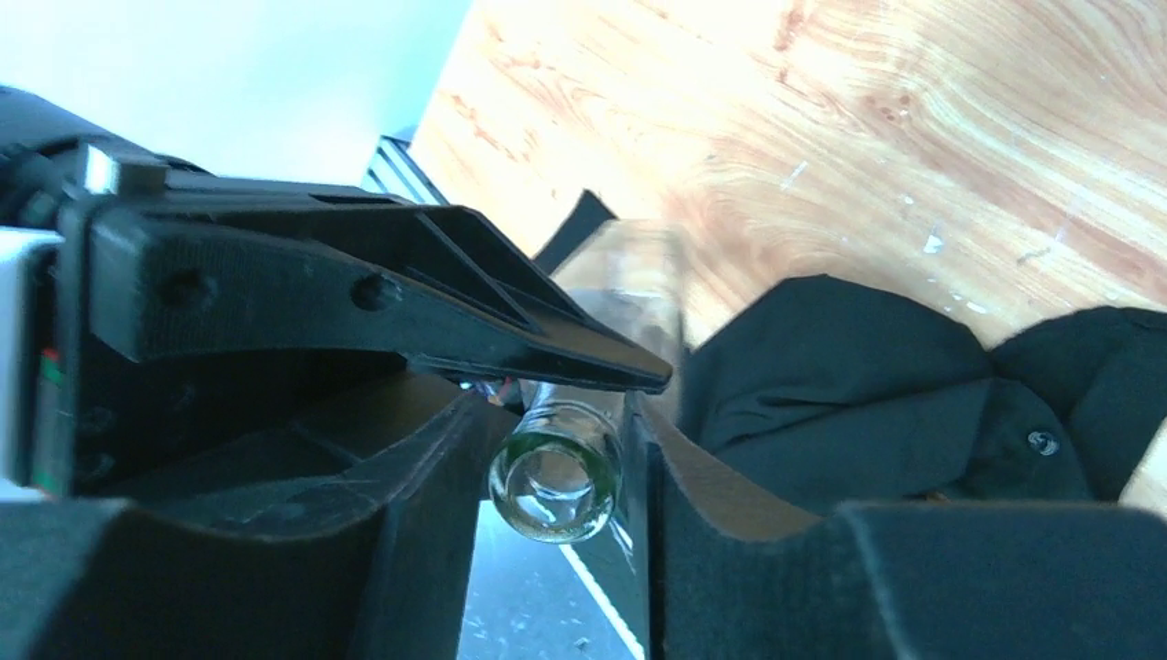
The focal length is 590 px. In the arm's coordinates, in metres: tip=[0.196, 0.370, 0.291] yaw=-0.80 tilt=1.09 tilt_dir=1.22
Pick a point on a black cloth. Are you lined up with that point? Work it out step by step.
Black cloth: pixel (856, 404)
Spot straight below the gripper: (833, 380)
Offset right in the picture ~ 0.011 m
Offset up in the picture ~ -0.013 m
Picture right, in the arm's axes = (cos(yaw), sin(yaw)) = (cos(-0.80), sin(-0.80)) = (0.697, -0.717)
Picture up, in the arm's axes = (-sin(yaw), cos(yaw)) = (0.717, 0.697)
Move = offset right * picture right + offset up * picture up = 0.011 * (0.697, -0.717) + (-0.013) * (0.717, 0.697) = (-0.002, -0.017) m
Goal = tip + move = (0.196, 0.370) + (-0.002, -0.017) = (0.194, 0.353) m
Length of the move = sqrt((-0.002)**2 + (-0.017)**2) = 0.017 m
Lined up (within 0.02 m)? 0.017 < 0.02, so yes
